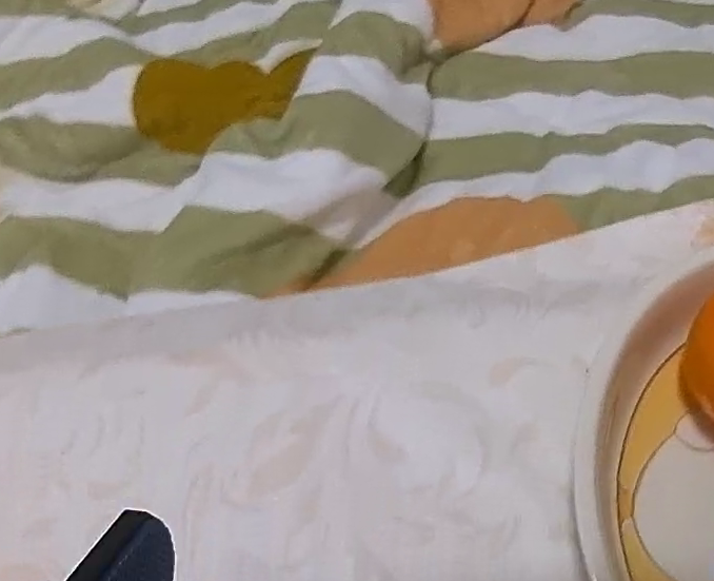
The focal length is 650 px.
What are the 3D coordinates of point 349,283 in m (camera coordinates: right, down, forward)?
(-0.006, -0.005, 0.454)

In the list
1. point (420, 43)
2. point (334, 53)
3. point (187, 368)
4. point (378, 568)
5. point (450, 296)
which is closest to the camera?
point (378, 568)

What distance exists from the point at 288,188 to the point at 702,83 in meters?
0.463

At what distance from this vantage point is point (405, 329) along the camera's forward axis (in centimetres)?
24.1

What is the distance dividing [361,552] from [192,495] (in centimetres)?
6.1

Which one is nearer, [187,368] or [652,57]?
[187,368]

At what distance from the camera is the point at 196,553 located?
0.194m

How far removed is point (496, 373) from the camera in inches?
8.86

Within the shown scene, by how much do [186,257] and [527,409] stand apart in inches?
11.58

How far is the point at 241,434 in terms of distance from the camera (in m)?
0.219

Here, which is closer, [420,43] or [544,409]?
[544,409]

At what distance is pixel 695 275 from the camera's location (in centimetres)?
20.2

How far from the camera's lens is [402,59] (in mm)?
597

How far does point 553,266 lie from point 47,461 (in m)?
0.221

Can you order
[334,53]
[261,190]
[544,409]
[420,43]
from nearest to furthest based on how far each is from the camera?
[544,409] → [261,190] → [334,53] → [420,43]

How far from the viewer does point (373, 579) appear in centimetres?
18.6

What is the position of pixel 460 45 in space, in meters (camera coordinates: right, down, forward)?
(0.106, -0.267, 0.664)

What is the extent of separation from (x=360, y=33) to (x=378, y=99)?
0.326ft

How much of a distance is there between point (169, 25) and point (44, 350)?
625 millimetres

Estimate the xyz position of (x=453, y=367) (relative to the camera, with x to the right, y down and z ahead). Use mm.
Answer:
(34, 27, 228)

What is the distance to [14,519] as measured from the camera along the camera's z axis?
20.4cm

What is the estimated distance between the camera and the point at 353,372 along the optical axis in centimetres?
23.0

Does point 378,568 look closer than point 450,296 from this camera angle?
Yes
